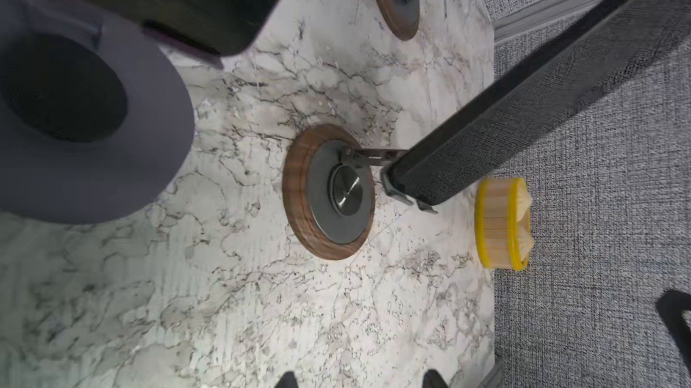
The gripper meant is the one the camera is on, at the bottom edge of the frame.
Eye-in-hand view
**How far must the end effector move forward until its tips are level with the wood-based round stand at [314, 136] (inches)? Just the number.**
5.2

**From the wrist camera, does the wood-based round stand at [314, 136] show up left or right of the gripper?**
left

